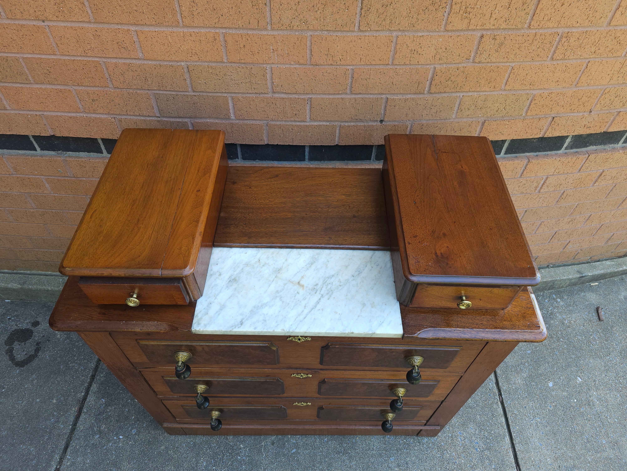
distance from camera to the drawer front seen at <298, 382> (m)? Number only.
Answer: 1.124
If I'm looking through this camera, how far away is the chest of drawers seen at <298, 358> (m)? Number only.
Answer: 1.034
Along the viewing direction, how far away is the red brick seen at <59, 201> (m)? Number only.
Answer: 1.398
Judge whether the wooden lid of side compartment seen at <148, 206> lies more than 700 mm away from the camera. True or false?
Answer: True.
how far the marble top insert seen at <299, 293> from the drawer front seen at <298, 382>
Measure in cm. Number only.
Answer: 29.6
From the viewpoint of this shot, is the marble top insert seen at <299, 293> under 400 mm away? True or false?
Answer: False.
